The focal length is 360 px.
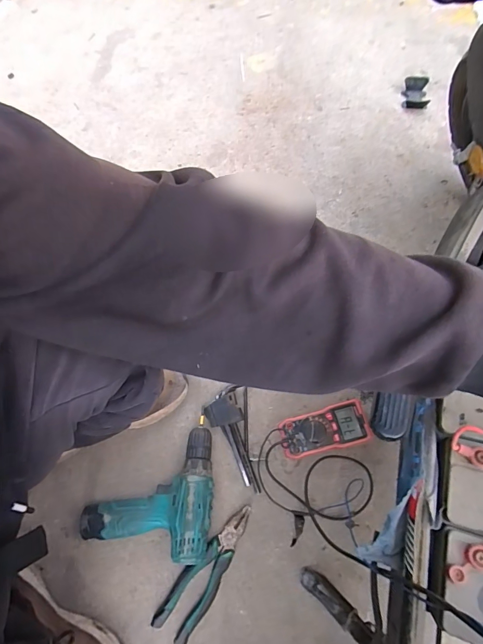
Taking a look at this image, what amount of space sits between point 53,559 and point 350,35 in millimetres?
1433

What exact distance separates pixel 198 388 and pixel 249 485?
0.597 ft

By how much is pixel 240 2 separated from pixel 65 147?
4.341 feet

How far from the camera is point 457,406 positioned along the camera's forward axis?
1.136ft

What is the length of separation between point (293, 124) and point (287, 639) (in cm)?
102.1

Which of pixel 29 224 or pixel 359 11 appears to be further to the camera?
pixel 359 11

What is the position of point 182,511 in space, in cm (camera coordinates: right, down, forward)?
(-8.5, 27.6, 52.3)

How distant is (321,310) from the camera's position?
22.5 centimetres

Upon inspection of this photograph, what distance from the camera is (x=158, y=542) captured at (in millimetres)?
550

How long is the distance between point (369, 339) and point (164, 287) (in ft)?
0.409

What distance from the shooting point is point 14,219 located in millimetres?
159

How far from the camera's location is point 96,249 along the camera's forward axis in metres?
0.177

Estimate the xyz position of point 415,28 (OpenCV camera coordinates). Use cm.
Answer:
(51.1, -86.0, 105.2)

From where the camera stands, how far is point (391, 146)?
849mm

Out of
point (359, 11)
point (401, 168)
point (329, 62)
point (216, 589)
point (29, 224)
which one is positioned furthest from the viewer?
point (359, 11)

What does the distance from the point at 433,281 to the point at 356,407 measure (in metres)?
0.394

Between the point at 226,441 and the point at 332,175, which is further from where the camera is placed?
the point at 332,175

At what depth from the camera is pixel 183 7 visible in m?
1.140

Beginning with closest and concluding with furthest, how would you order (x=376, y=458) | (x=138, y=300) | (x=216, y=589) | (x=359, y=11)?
(x=138, y=300) → (x=216, y=589) → (x=376, y=458) → (x=359, y=11)

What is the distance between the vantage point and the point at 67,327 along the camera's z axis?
211 mm

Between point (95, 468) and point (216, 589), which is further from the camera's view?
point (95, 468)

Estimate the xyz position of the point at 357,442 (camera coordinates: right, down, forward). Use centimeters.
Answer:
(17.8, 18.5, 55.0)

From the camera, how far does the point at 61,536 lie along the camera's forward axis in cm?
56.1
